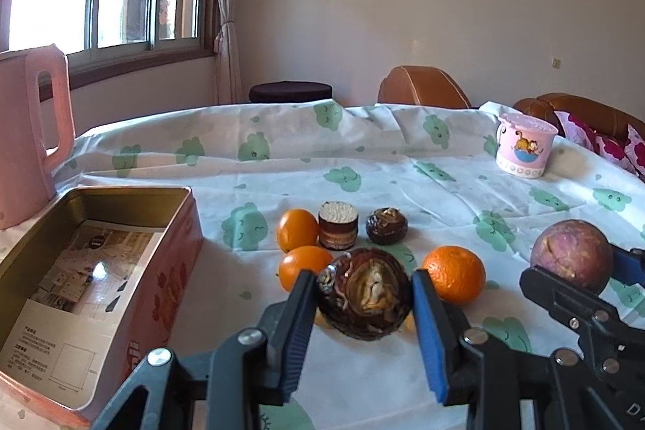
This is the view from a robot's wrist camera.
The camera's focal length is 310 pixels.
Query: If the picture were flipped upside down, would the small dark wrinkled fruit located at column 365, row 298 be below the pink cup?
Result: No
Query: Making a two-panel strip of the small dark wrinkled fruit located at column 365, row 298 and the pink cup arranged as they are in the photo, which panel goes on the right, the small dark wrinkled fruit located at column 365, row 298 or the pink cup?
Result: The pink cup
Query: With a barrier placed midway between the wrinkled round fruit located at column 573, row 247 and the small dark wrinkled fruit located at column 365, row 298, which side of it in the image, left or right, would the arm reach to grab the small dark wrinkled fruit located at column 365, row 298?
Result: Left
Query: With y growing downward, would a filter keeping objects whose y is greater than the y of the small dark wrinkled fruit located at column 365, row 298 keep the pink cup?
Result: No
